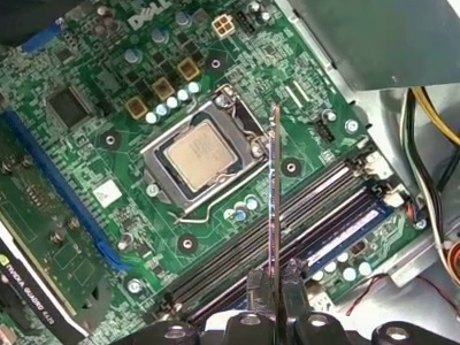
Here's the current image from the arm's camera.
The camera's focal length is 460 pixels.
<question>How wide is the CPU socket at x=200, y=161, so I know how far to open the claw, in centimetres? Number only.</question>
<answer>6.8</answer>
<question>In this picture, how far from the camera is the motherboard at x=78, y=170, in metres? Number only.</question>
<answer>0.263</answer>
